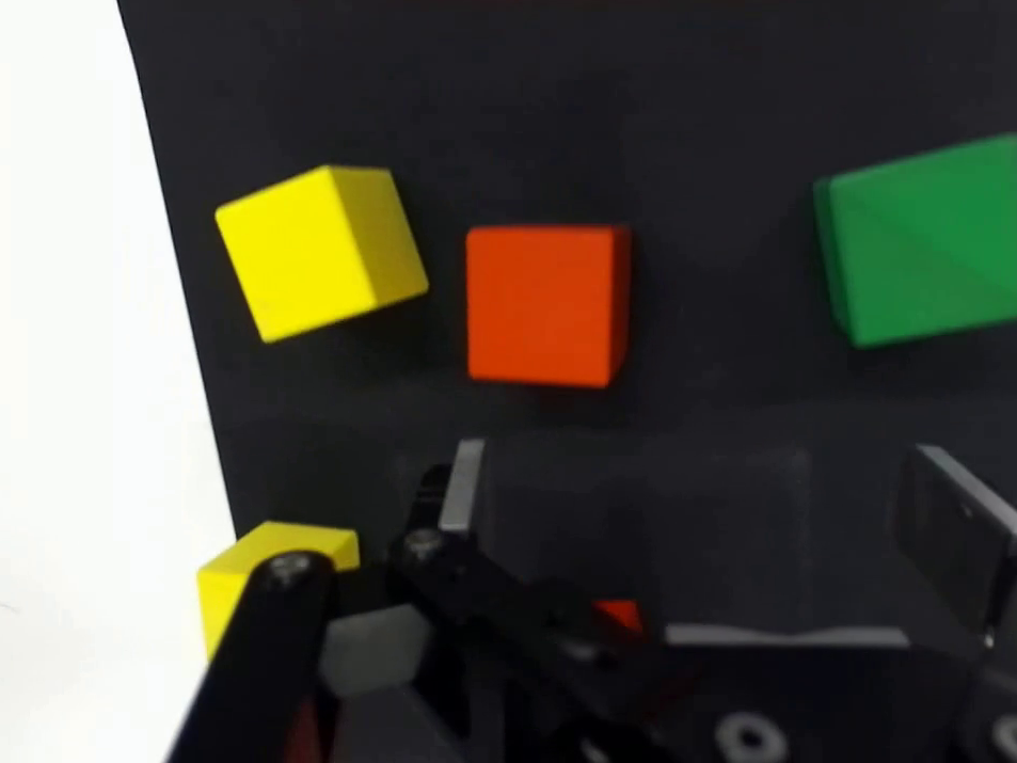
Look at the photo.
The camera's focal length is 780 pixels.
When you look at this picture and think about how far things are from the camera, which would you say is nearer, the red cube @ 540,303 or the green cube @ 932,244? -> The green cube sits closer.
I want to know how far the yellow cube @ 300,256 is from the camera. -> 27.1 cm from the camera.
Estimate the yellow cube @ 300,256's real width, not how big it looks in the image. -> 6.6 cm or so.
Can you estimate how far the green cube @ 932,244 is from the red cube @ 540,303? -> I'd say 11.8 cm.
